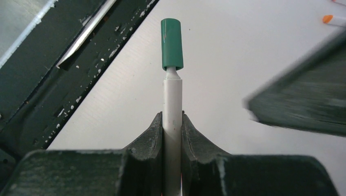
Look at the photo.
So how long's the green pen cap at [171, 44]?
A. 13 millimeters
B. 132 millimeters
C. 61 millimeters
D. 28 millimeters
D
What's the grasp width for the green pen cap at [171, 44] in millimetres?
12 millimeters
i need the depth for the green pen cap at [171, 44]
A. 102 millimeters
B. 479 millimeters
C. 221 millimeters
A
